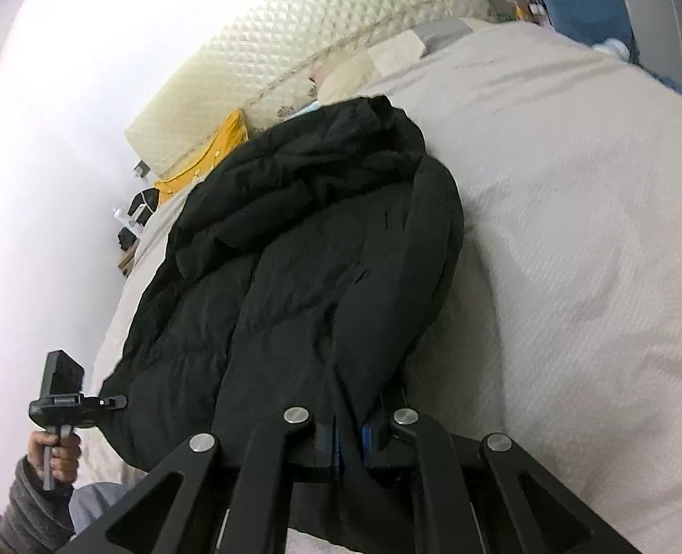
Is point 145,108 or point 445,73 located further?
point 145,108

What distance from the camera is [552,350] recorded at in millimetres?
171

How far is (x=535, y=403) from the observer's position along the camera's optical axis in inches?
6.22

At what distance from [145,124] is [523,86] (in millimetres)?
1538

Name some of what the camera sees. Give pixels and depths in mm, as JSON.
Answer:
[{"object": "yellow garment", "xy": [213, 152], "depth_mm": 1086}, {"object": "cream quilted headboard", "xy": [302, 38], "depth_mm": 885}]

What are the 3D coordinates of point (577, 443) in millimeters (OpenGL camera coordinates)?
(146, -103, -122)

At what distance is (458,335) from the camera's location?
0.223 metres

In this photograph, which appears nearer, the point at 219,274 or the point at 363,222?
the point at 363,222

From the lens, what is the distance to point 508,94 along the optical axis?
1.253 ft

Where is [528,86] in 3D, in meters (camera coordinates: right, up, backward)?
(0.318, 0.326, -0.366)

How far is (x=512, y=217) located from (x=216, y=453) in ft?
0.952

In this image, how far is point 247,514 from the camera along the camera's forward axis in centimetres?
4.3

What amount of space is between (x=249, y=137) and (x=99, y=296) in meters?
1.161

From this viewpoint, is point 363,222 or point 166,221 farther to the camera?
point 166,221

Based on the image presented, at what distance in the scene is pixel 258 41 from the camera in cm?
89.2

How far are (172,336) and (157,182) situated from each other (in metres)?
1.291

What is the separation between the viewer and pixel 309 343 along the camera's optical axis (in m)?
0.244

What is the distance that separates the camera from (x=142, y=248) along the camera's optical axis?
43.86 inches
